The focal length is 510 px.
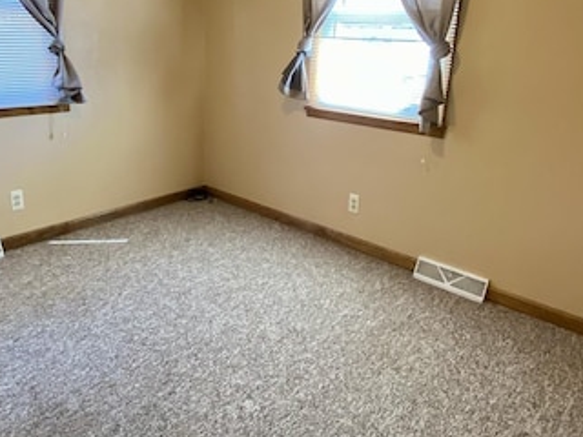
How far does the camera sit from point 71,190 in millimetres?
3368

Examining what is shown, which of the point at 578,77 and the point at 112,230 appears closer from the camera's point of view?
the point at 578,77

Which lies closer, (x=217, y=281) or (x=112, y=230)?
(x=217, y=281)

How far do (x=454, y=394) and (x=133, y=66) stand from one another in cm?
281

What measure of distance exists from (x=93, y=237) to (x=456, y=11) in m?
2.59

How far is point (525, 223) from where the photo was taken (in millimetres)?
2597

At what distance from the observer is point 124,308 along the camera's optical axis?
2.60m

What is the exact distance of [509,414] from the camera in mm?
2038

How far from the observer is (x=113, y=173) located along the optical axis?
3578mm

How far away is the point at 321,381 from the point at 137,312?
99 cm

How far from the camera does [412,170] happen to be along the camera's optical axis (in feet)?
9.63

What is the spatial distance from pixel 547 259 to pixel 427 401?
1020 mm

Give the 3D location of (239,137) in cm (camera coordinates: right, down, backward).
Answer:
(-40, -63, -383)

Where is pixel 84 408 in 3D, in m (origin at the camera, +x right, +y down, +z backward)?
(-0.77, 0.69, -1.95)

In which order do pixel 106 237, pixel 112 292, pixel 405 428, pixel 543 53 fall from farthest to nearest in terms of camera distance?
pixel 106 237 > pixel 112 292 > pixel 543 53 > pixel 405 428

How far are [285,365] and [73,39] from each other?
2351 millimetres

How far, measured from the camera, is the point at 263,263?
313cm

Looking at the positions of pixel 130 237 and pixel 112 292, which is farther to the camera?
pixel 130 237

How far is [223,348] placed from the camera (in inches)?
91.6

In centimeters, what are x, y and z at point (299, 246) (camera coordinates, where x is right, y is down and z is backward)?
(5, 17, -338)

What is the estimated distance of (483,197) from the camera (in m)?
2.70

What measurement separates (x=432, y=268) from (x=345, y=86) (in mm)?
1217

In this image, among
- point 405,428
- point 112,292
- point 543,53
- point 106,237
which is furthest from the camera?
point 106,237
